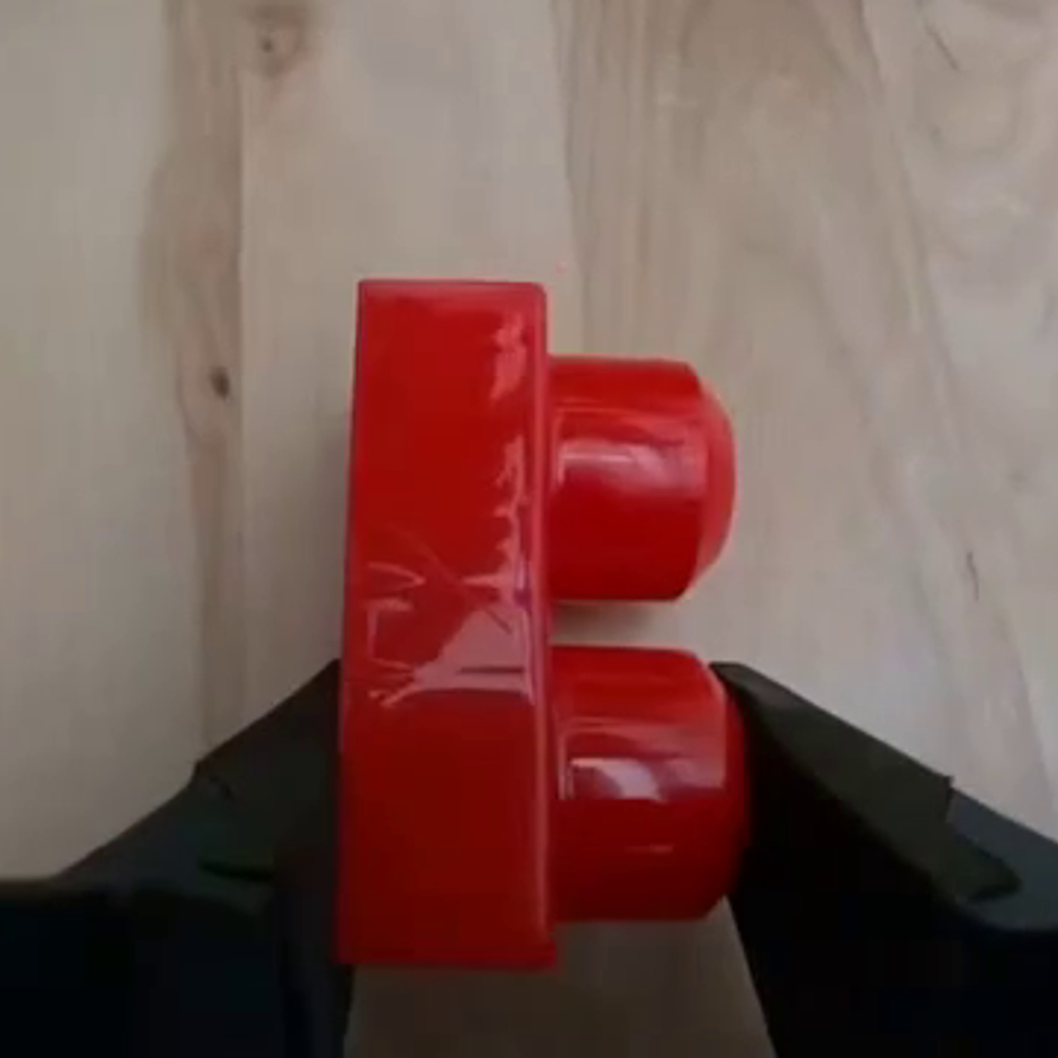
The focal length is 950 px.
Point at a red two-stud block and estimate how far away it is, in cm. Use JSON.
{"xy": [536, 753], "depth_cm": 7.4}
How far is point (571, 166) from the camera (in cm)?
12.6
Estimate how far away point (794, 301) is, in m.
0.121
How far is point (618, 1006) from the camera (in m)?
0.099
